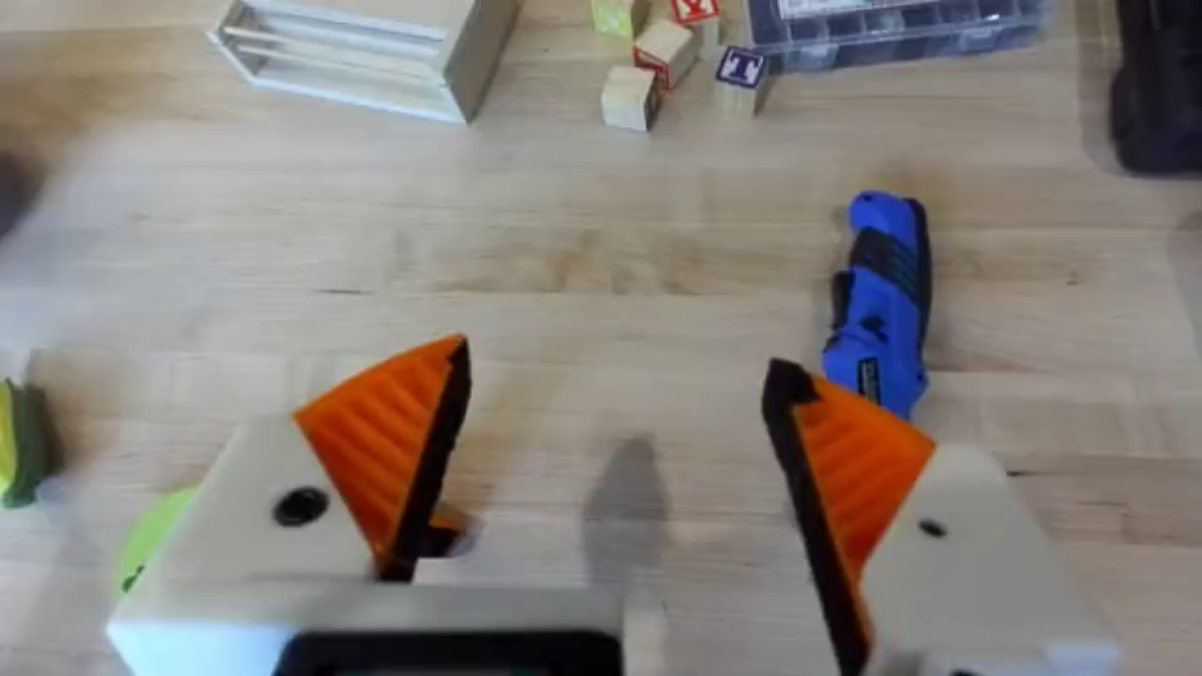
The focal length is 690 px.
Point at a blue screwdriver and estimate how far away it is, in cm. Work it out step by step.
Pixel: (887, 310)
Endpoints: (832, 296), (928, 311)
Size in pixels = √((928 − 832)² + (311 − 296)²) = 97 px
Actual size ≈ 5.2 cm
Depth = focal length × actual size / size in pixels = 690 × 5.2 / 97 = 37.0 cm
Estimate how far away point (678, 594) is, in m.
0.377
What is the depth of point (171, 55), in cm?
54.7
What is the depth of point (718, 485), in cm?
39.3
